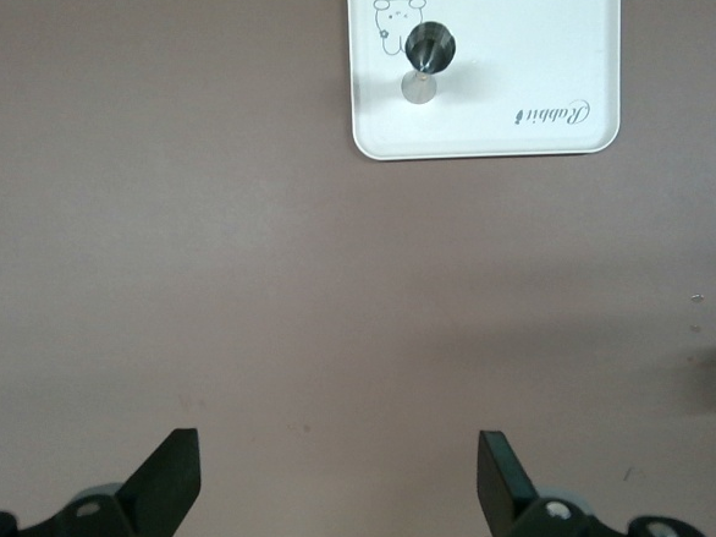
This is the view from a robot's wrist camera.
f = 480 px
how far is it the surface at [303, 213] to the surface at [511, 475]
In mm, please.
~475 millimeters
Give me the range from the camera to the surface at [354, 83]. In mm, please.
~553 millimeters
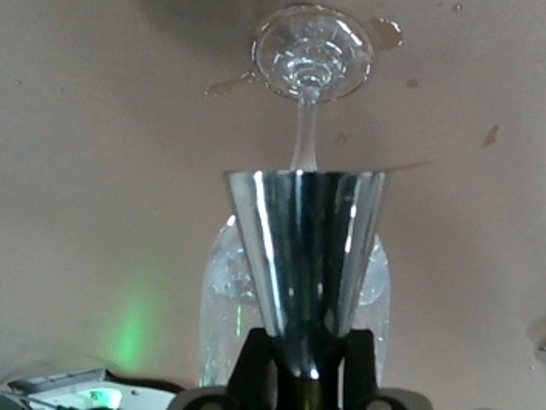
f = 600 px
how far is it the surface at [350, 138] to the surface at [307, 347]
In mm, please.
~260 millimeters
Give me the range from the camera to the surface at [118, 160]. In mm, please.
~427 millimeters
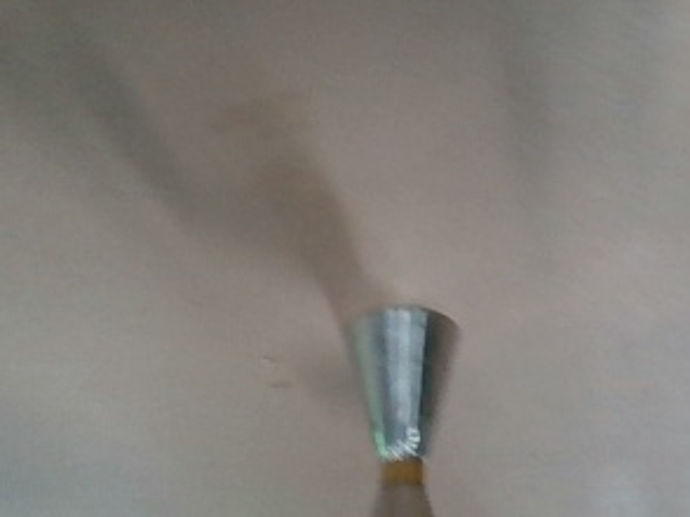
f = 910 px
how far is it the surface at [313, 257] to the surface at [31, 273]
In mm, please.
~86 millimeters
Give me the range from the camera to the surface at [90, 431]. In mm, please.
~396 millimeters
